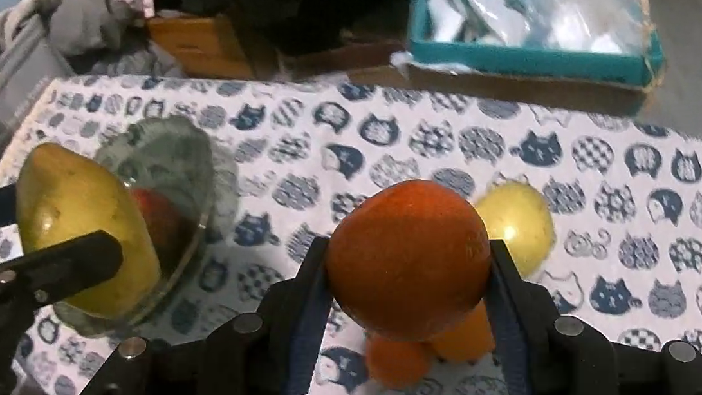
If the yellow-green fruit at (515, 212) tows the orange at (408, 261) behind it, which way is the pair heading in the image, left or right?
right
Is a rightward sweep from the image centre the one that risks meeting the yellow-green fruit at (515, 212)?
yes
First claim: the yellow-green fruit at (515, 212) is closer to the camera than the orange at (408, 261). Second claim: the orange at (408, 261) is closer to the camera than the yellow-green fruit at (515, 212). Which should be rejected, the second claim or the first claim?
the first claim
